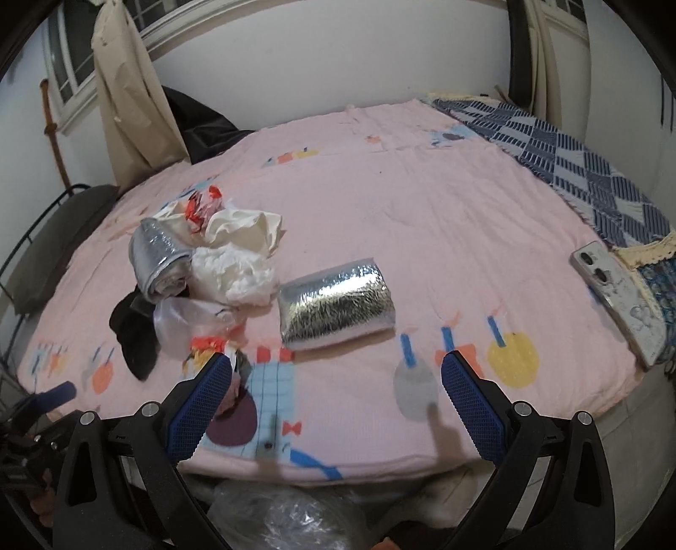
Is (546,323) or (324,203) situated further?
(324,203)

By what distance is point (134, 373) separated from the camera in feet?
0.64

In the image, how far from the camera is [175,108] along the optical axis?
647mm

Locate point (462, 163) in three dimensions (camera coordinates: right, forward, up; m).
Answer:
(0.211, 0.353, 0.192)

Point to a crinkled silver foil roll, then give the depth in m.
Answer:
(336, 311), 0.168 m

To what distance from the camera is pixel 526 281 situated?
19.7cm

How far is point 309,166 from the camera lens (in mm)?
433

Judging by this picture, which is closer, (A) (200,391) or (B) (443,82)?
(A) (200,391)

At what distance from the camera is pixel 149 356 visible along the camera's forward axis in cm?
21.1

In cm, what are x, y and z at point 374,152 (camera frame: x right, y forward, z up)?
(7.6, 42.2, 23.2)

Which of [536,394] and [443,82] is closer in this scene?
[536,394]

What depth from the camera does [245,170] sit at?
0.50 m

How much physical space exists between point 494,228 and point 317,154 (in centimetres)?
36.4

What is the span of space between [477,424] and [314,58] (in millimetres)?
984

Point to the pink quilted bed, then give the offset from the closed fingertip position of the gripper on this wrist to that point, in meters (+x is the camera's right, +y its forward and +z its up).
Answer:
[422,220], offset (0.101, 0.147, 0.106)

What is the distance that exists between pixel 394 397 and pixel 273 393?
0.286ft

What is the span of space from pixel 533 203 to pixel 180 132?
0.98 metres

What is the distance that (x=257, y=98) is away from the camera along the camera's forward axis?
727mm

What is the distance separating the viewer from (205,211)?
26.5cm
